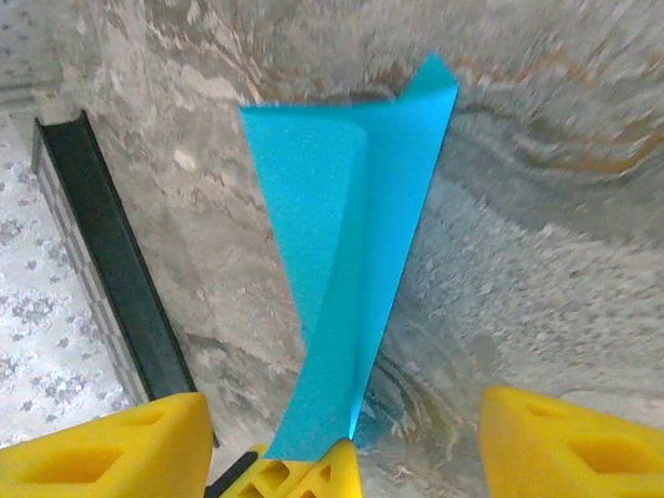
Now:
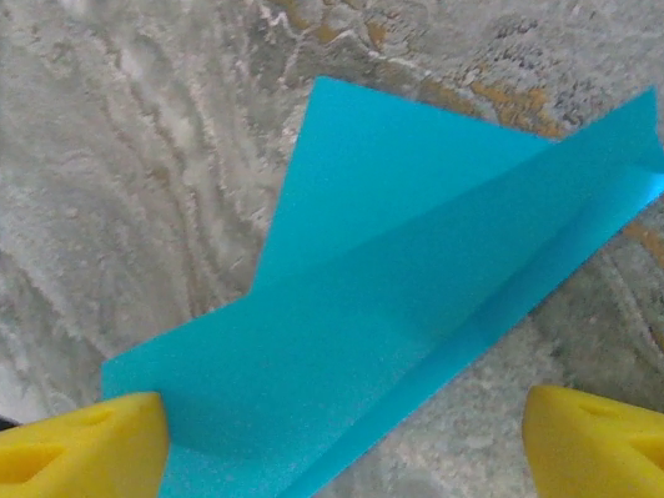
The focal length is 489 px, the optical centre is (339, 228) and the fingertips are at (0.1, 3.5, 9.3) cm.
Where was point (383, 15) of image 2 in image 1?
[316, 72]
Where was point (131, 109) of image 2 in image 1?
[240, 205]
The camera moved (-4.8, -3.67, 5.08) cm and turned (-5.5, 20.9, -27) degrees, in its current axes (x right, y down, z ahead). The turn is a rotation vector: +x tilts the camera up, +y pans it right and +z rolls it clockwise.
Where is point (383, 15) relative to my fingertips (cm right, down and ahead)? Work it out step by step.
Match in image 1: (316, 72)
Lens distortion: small
Without the rotation = (316, 72) rotated by (5.5, -20.9, 27) degrees = (225, -28)
Parallax in x = 225 - 383 = -158 px
Pixels from centre = 225 - 339 = -114 px
Depth = (focal length * move right - pixels from centre * move ahead) / parallax = (489 * (-4.8) - (-114) * 5.08) / (-158) = (-2347.2 - (-579.12)) / (-158) = -1768.08 / (-158) = 11.2 cm
Right of the camera = (x - centre x) * depth / focal length = (383 - 339) * 11.2 / 489 = 1.0 cm
Down from the camera = (y - centre y) * depth / focal length = (15 - 228) * 11.2 / 489 = -4.9 cm
Offset = (right, down, depth) - fingertips = (1.0, -4.9, 11.2) - (0.1, 3.5, 9.3) = (0.9, -8.4, 1.9) cm
Between the fingers? no
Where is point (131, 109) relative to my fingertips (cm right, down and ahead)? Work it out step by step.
Match in image 1: (240, 205)
Lens distortion: small
Without the rotation = (240, 205) rotated by (5.5, -20.9, 27) degrees = (72, 56)
Parallax in x = 72 - 131 = -59 px
Pixels from centre = 72 - 339 = -267 px
Depth = (focal length * move right - pixels from centre * move ahead) / parallax = (489 * (-4.8) - (-267) * 5.08) / (-59) = (-2347.2 - (-1356.36)) / (-59) = -990.84 / (-59) = 16.8 cm
Right of the camera = (x - centre x) * depth / focal length = (131 - 339) * 16.8 / 489 = -7.1 cm
Down from the camera = (y - centre y) * depth / focal length = (109 - 228) * 16.8 / 489 = -4.1 cm
Offset = (right, down, depth) - fingertips = (-7.1, -4.1, 16.8) - (0.1, 3.5, 9.3) = (-7.2, -7.6, 7.5) cm
Between the fingers? no
